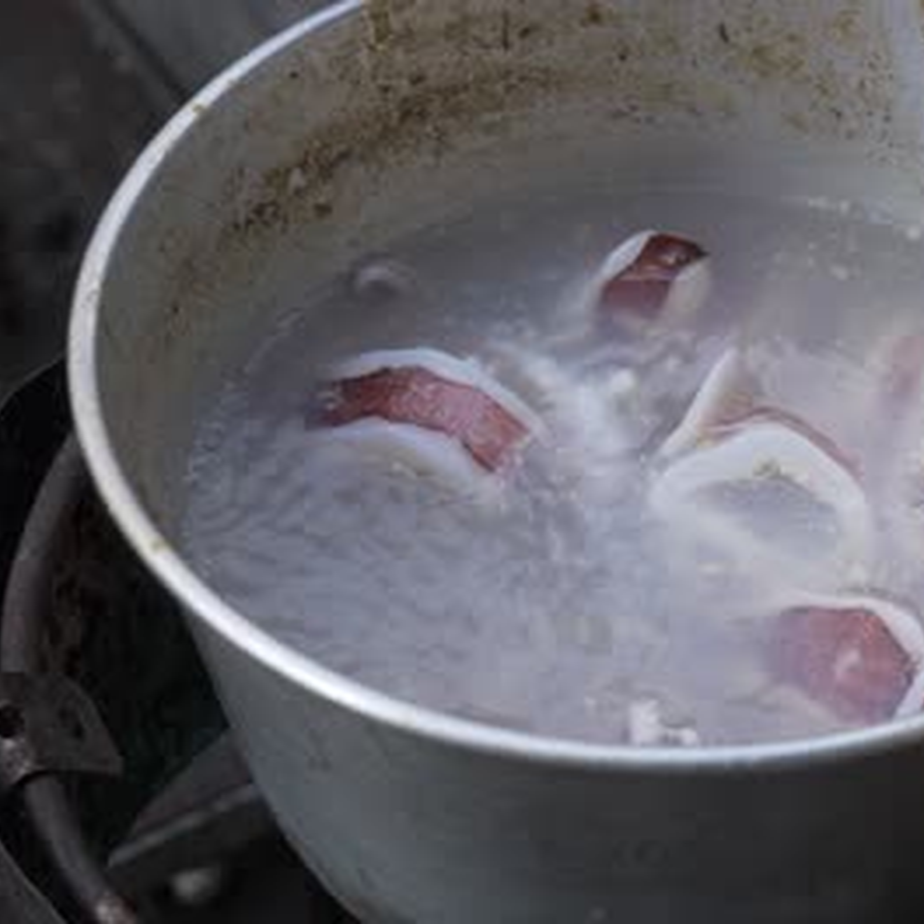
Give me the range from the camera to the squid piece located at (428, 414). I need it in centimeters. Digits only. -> 57.7
